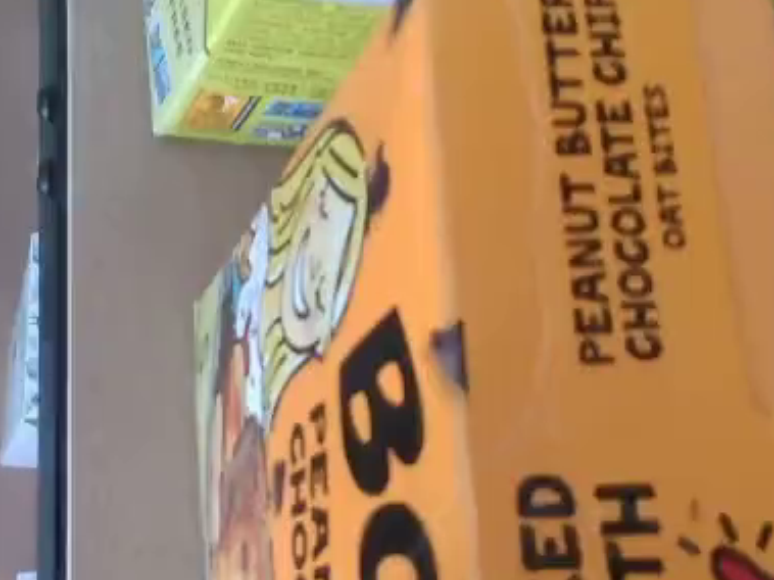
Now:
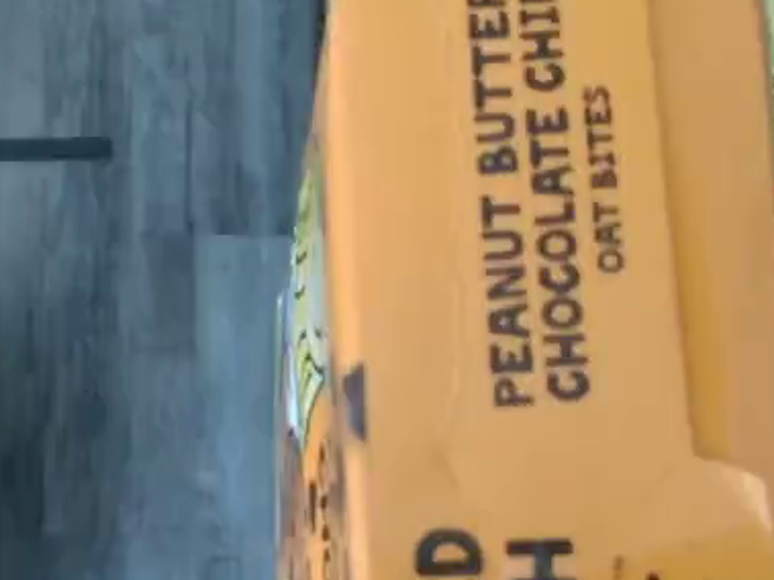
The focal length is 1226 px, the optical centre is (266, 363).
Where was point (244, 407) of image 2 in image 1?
out of view
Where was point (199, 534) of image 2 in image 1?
out of view
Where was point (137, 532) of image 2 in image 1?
out of view
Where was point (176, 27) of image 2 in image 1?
out of view
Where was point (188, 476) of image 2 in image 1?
out of view
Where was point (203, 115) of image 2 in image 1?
out of view
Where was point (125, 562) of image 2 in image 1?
out of view
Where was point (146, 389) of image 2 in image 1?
out of view
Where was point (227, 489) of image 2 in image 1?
out of view
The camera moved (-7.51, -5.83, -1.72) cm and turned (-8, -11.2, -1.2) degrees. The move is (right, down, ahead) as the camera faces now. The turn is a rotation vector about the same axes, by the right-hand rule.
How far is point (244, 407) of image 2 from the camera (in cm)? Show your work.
In image 1: out of view, so can't triangulate
Depth by eye ≈ 101.1 cm
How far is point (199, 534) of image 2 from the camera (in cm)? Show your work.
In image 1: out of view, so can't triangulate
Depth by eye ≈ 99.9 cm
